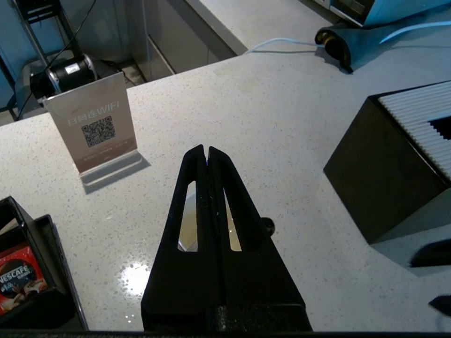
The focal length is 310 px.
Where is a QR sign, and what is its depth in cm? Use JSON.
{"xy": [98, 130], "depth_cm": 43.5}
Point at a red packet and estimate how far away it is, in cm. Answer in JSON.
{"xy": [9, 272], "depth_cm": 34.8}
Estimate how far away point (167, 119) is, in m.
0.564
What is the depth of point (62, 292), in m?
0.338
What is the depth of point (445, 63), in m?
0.667
